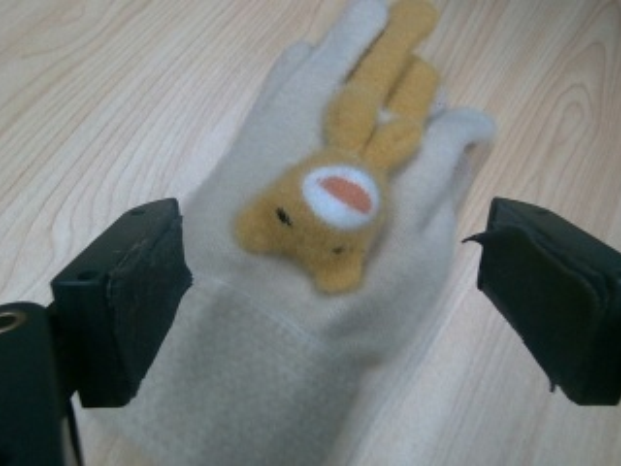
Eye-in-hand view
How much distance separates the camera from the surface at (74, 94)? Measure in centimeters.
19.0 cm
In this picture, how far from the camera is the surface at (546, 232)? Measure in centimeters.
8.4 cm
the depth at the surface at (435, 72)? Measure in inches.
6.9 in
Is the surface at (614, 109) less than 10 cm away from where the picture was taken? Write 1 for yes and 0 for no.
0
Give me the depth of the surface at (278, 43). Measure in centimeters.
21.5 cm
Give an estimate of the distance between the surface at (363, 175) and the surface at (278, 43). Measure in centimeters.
12.5 cm
